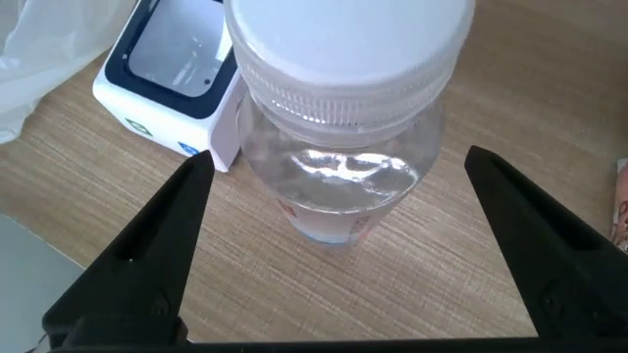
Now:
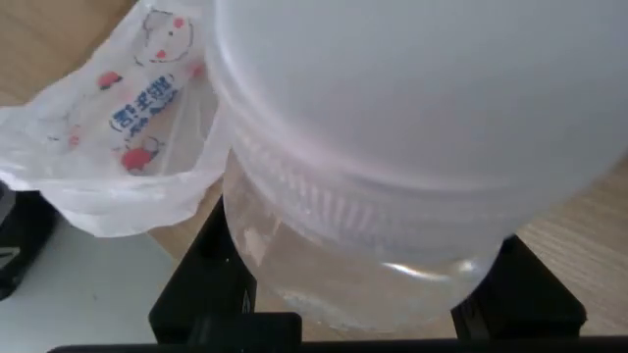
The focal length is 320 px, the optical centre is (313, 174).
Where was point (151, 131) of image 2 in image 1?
out of view
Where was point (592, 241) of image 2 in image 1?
hidden
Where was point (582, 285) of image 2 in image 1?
[471, 199]
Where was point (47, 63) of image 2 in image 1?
out of view
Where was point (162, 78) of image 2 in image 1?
out of view
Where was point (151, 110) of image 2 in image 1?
out of view
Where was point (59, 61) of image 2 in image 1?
out of view
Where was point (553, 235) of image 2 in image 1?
[451, 154]
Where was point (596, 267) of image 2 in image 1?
hidden
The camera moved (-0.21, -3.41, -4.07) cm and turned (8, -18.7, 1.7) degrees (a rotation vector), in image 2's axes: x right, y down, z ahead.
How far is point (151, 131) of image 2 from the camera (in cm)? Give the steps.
Match in image 1: out of view, so can't triangulate
Estimated depth ≈ 43.6 cm
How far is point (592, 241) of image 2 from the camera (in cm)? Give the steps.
Match in image 1: hidden, so can't triangulate
Estimated depth ≈ 22.7 cm
